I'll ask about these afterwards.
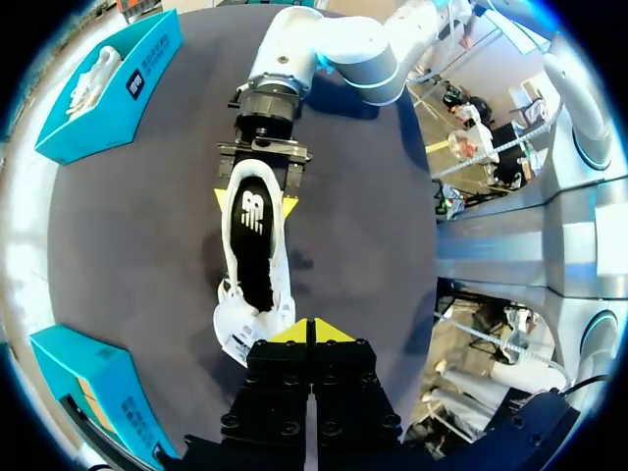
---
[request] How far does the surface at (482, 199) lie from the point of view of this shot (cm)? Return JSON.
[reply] {"answer_cm": 86.1}
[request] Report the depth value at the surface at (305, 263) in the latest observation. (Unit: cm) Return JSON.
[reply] {"answer_cm": 32.7}
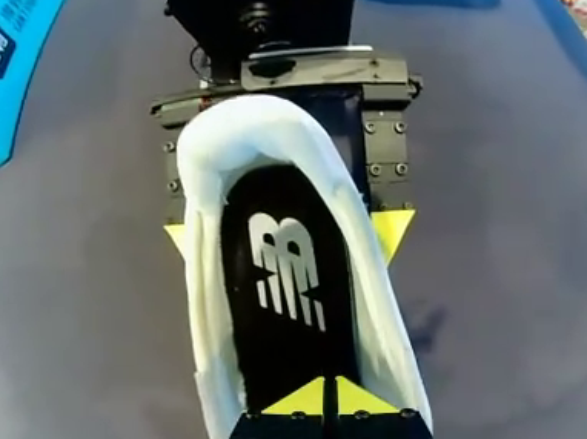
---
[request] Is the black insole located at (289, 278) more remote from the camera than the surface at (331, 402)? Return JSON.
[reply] {"answer": true}
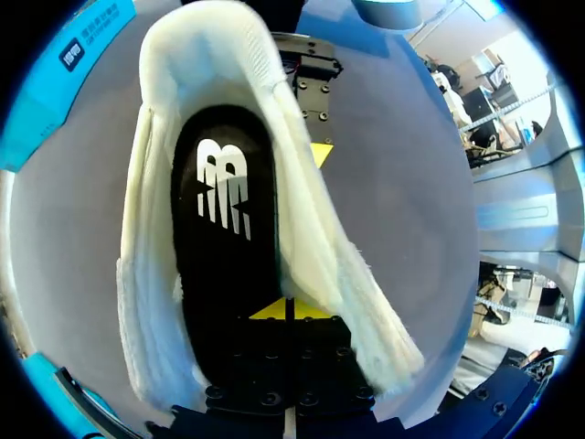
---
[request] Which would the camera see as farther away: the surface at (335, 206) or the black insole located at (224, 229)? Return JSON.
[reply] {"answer": "surface at (335, 206)"}
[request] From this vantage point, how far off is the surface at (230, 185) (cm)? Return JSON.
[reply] {"answer_cm": 10.3}
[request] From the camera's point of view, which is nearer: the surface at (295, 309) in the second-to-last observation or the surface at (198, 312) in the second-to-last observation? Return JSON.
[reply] {"answer": "surface at (198, 312) in the second-to-last observation"}
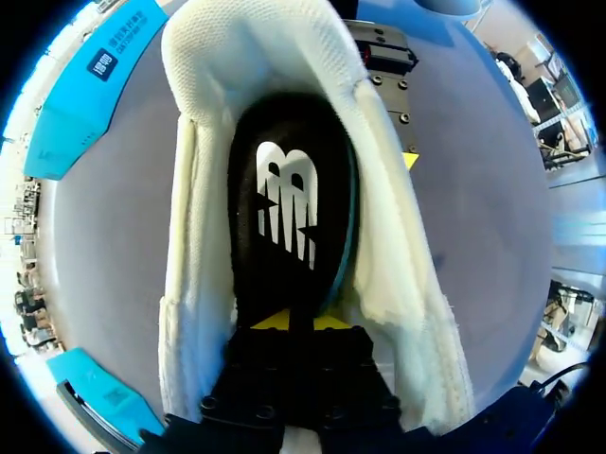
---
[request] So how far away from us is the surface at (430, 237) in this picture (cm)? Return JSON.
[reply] {"answer_cm": 12.5}
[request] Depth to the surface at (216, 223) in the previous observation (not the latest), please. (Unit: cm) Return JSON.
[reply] {"answer_cm": 10.2}
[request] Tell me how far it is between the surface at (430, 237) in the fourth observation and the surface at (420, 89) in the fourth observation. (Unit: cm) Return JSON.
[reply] {"answer_cm": 13.8}
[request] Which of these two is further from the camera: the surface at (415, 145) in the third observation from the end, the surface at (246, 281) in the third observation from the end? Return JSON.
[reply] {"answer": "surface at (415, 145) in the third observation from the end"}
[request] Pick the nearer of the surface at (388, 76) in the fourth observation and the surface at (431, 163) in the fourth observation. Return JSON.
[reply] {"answer": "surface at (388, 76) in the fourth observation"}
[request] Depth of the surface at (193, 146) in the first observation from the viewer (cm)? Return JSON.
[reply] {"answer_cm": 29.3}
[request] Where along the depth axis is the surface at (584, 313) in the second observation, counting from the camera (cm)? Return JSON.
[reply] {"answer_cm": 16.4}
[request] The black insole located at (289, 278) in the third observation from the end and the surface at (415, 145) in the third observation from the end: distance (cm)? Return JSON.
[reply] {"answer_cm": 12.4}
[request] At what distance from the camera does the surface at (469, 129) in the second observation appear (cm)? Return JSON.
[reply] {"answer_cm": 20.1}
